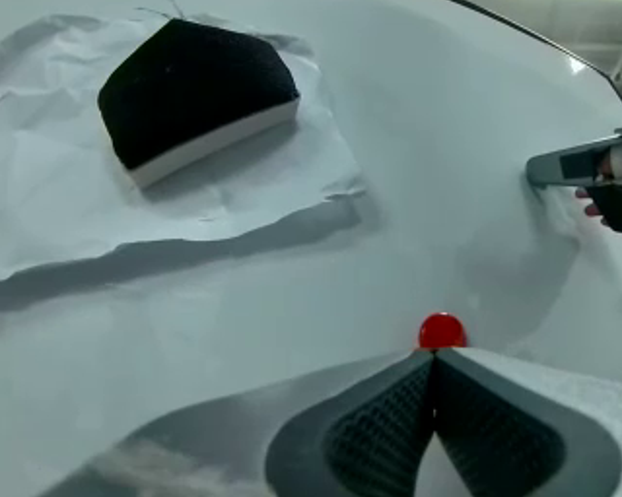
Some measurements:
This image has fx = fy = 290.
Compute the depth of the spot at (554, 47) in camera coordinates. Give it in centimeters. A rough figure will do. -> 35cm
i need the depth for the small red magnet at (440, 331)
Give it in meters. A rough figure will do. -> 0.15m
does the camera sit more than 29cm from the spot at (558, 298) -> no
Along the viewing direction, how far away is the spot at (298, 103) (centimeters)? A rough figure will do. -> 18cm
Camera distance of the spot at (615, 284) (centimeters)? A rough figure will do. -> 18cm
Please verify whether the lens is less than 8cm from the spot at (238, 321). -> no
